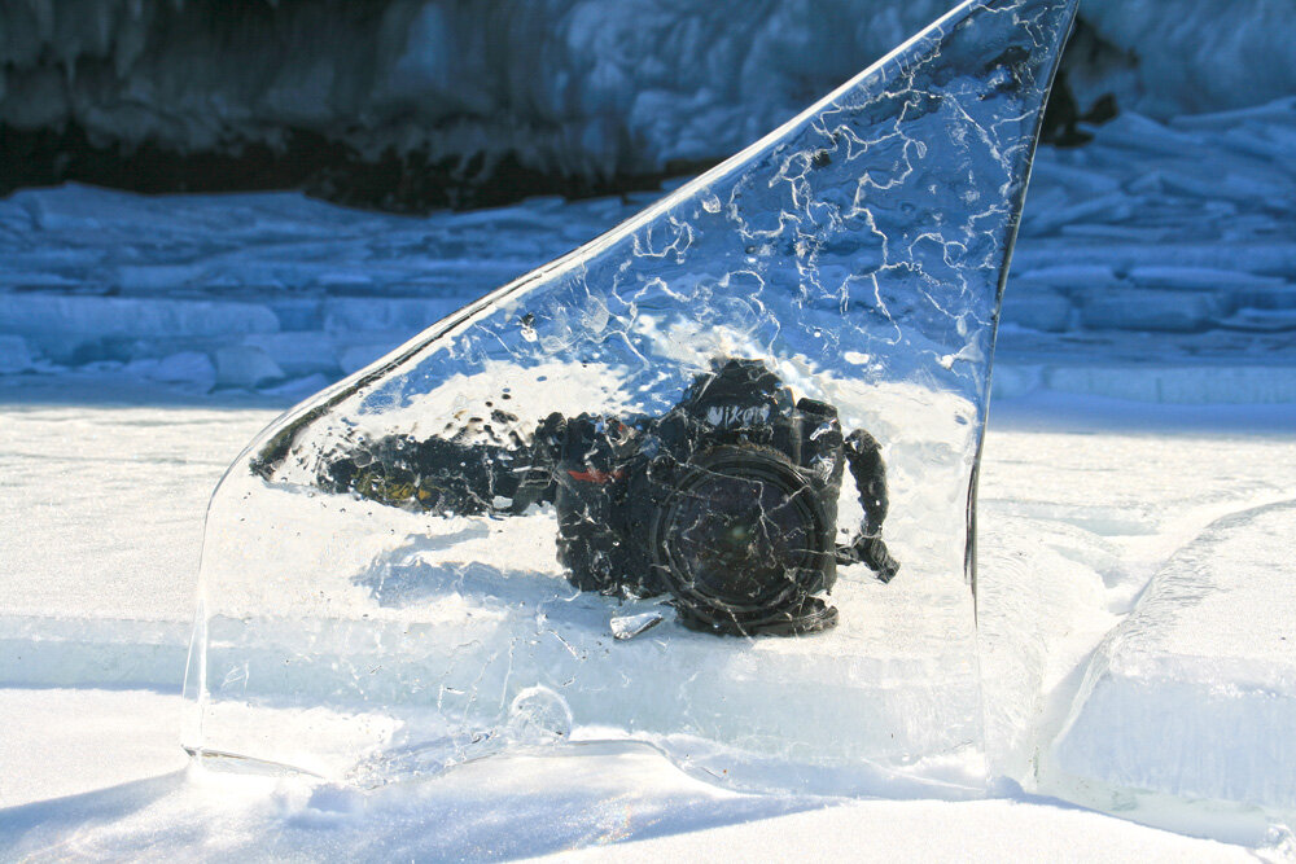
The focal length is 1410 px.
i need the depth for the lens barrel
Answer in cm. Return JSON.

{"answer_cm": 65.5}

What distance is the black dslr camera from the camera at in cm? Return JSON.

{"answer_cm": 65.8}

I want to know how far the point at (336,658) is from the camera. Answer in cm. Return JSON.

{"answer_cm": 68.0}

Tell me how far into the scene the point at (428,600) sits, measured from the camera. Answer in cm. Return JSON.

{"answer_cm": 67.9}

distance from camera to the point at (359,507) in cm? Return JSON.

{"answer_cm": 68.2}

